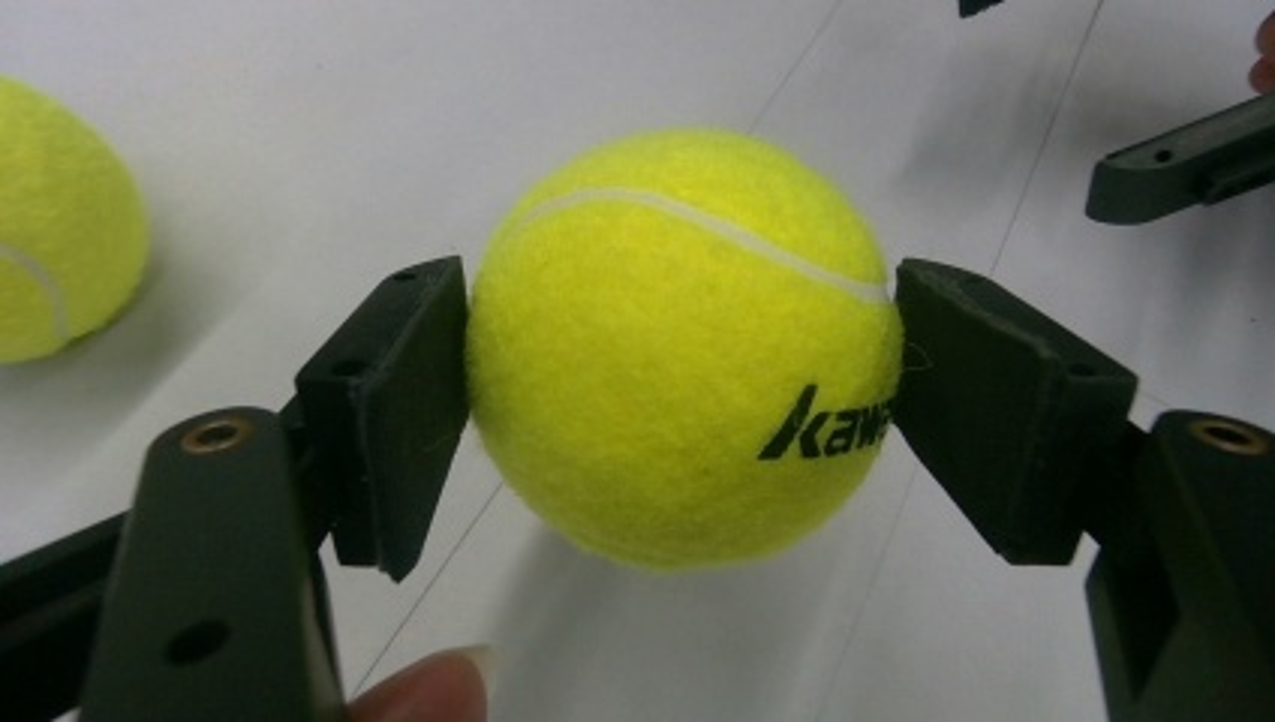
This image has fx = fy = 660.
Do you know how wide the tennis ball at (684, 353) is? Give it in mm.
54 mm
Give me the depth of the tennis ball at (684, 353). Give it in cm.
6.6 cm
